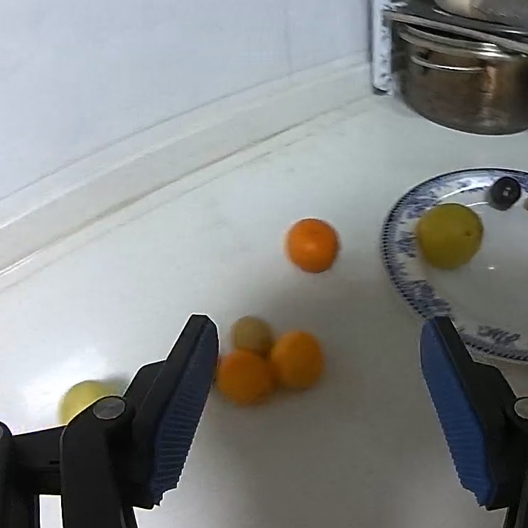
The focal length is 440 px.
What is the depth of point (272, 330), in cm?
28.7
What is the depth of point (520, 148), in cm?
46.1
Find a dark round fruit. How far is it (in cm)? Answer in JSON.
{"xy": [507, 190], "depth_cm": 35.9}
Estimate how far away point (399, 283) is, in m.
0.296
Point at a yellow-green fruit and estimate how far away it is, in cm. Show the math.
Position in the image: (448, 232)
Edges: (449, 203), (449, 268)
Size in the image = 268 − 203 = 65 px
Physical size ≈ 4.6 cm
Depth = focal length × physical size / size in the image = 440 × 4.6 / 65 = 31.1 cm
